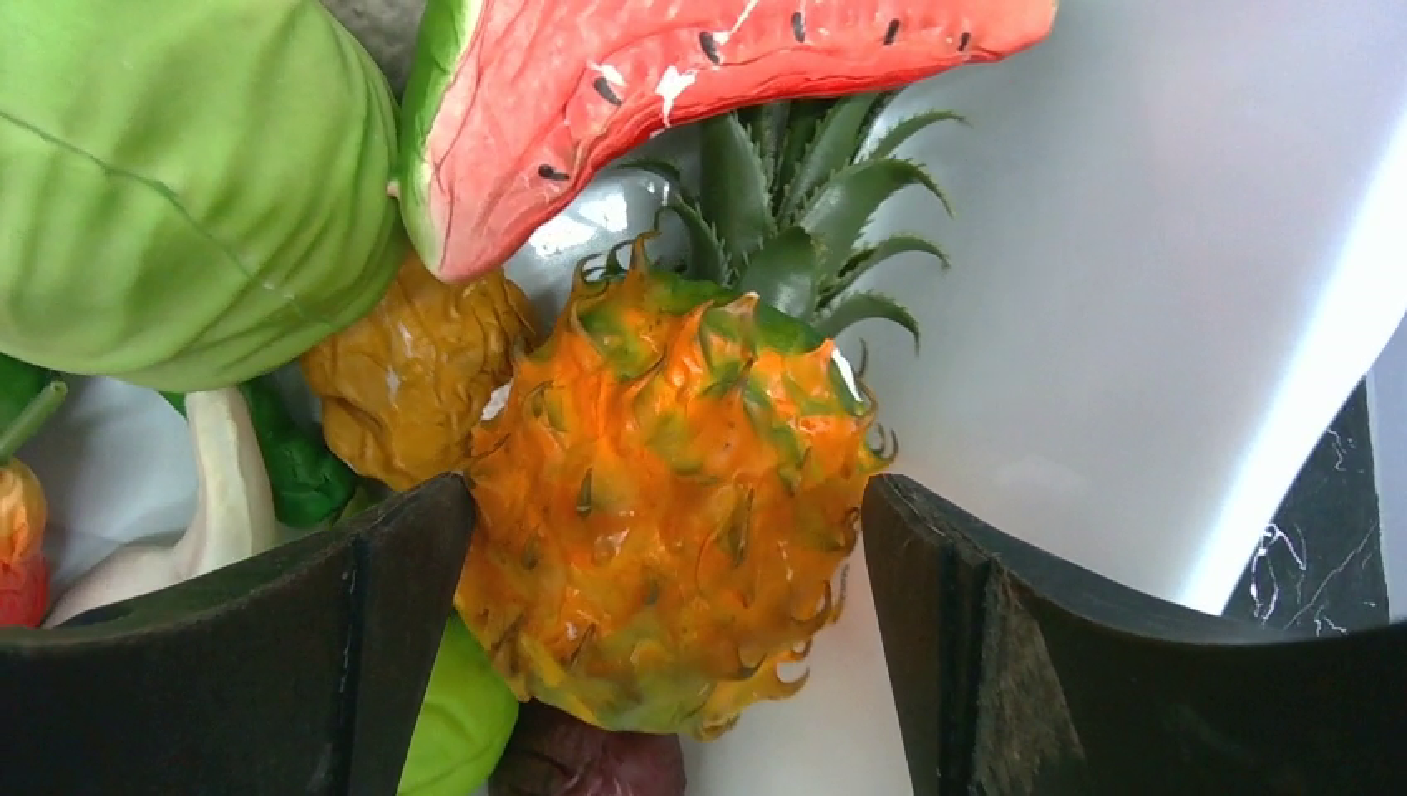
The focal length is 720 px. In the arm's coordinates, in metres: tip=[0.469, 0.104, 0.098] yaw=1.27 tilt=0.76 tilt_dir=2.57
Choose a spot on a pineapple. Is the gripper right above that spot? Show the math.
Pineapple: at (699, 415)
Where the gripper would land: (664, 488)
Offset right in the image: about 0.003 m
Offset up in the image: about 0.018 m
Image right, in the arm's axes = (cos(yaw), sin(yaw)) = (cos(1.27), sin(1.27)) = (0.296, 0.955)
Image up, in the arm's axes = (-sin(yaw), cos(yaw)) = (-0.955, 0.296)
Move = offset right * image right + offset up * image up = 0.003 * (0.296, 0.955) + 0.018 * (-0.955, 0.296) = (-0.016, 0.008) m
Target = tip + move = (0.469, 0.104) + (-0.016, 0.008) = (0.453, 0.112) m
Distance to move = sqrt((-0.016)^2 + 0.008^2) = 0.018 m
Lined up (within 0.02 m)? 0.018 < 0.02, so yes
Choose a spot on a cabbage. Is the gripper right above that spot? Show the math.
Cabbage: at (168, 183)
Where the gripper would land: (664, 488)
Offset right in the image: about -0.076 m
Offset up in the image: about 0.055 m
Image right, in the arm's axes = (cos(yaw), sin(yaw)) = (cos(1.27), sin(1.27)) = (0.296, 0.955)
Image up, in the arm's axes = (-sin(yaw), cos(yaw)) = (-0.955, 0.296)
Move = offset right * image right + offset up * image up = -0.076 * (0.296, 0.955) + 0.055 * (-0.955, 0.296) = (-0.075, -0.056) m
Target = tip + move = (0.469, 0.104) + (-0.075, -0.056) = (0.394, 0.048) m
Distance to move = sqrt((-0.075)^2 + (-0.056)^2) = 0.094 m
Lined up (within 0.02 m)? 0.094 >= 0.02, so no
